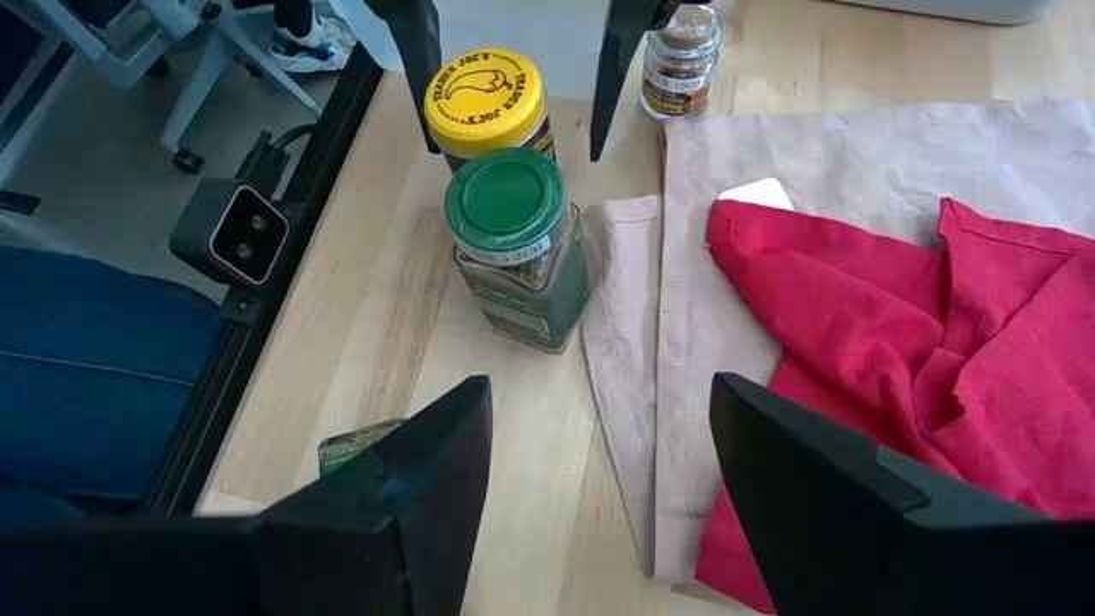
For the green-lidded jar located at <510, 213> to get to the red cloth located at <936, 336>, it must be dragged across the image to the right.
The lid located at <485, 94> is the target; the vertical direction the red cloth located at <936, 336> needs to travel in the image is up.
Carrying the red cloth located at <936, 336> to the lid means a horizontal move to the left in the frame.
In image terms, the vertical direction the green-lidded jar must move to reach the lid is up.
